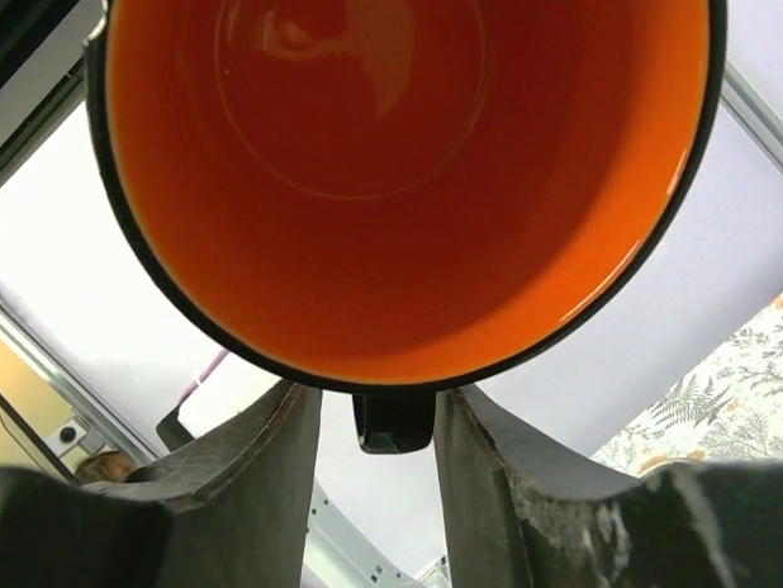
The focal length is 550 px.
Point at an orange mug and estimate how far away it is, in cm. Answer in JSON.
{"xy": [401, 160], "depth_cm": 14.7}
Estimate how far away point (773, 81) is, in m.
0.728
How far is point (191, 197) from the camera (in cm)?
9.9
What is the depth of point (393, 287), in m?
0.120
